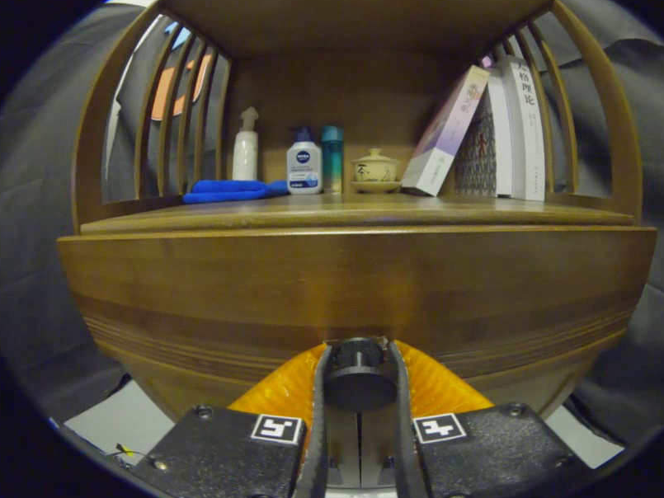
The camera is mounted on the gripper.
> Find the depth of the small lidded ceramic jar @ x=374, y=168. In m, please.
The depth is 0.386 m.
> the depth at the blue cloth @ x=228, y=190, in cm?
Roughly 34.9 cm from the viewpoint.
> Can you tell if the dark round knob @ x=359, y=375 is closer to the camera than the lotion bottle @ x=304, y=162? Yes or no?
Yes.
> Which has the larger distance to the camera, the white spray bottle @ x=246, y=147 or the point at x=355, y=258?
The white spray bottle @ x=246, y=147 sits farther back.
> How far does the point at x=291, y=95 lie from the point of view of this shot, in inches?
It's roughly 17.1 in from the lens.
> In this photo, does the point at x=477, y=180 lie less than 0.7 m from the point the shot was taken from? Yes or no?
Yes.
